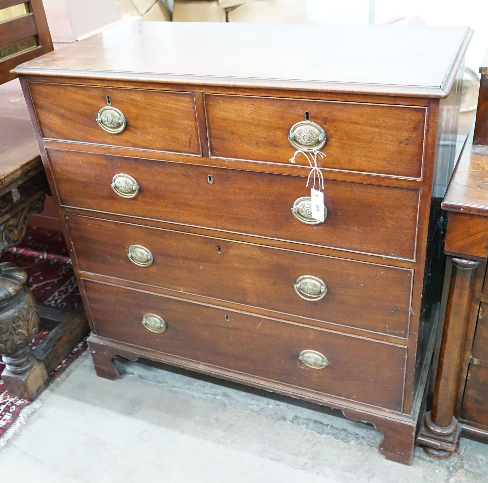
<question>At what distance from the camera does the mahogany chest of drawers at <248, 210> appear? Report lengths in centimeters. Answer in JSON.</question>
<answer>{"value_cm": 215.7}</answer>
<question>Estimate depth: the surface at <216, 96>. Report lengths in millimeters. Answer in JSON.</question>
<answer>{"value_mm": 2006}</answer>
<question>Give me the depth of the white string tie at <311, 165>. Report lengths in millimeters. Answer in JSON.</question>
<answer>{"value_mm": 2003}</answer>
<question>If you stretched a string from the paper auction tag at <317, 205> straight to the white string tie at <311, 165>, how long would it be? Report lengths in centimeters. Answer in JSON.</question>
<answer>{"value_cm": 10.1}</answer>
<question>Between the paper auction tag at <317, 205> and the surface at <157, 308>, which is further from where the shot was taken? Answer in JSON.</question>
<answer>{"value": "surface at <157, 308>"}</answer>
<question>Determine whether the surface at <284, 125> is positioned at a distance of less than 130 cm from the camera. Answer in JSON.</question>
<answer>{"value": false}</answer>
